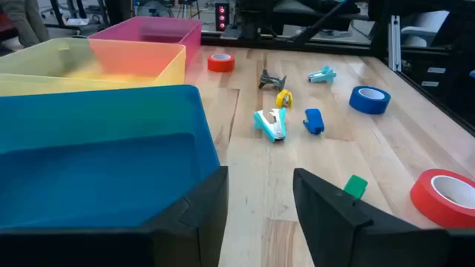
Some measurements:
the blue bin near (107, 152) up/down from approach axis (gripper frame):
down 2.9 inches
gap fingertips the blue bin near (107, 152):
10.9 inches
